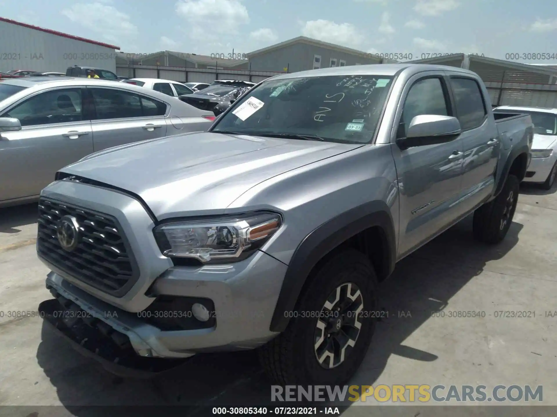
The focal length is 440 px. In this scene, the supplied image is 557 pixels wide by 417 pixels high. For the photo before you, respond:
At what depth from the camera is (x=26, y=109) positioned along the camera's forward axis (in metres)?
5.00

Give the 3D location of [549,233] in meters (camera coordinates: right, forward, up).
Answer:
(3.57, 5.80, -0.33)

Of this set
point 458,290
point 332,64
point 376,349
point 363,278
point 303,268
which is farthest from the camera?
point 332,64

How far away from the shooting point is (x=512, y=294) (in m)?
3.95

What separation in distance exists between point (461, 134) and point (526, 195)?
17.9 ft

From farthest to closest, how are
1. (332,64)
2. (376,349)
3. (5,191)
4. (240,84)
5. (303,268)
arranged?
(332,64) → (240,84) → (5,191) → (376,349) → (303,268)

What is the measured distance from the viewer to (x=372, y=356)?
2922 mm

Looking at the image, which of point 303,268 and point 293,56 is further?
point 293,56

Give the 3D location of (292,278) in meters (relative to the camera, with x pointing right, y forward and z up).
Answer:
(0.07, 2.01, -0.32)

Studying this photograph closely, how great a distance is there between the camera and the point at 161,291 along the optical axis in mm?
1938

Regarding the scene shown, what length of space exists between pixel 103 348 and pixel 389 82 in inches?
96.9

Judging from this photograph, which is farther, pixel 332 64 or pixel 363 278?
pixel 332 64

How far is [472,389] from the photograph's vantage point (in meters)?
2.68

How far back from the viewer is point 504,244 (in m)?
5.29

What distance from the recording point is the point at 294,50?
1419 inches

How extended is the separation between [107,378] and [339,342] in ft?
4.57

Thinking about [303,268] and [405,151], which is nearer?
[303,268]

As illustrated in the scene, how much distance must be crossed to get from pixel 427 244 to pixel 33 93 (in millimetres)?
4865

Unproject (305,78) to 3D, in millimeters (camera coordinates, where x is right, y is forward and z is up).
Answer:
(216, 3551, 1049)

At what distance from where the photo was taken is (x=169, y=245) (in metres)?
1.95

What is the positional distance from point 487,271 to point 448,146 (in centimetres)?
170

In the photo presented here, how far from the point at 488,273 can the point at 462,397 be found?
6.75 ft

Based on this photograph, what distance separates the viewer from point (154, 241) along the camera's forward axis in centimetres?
194
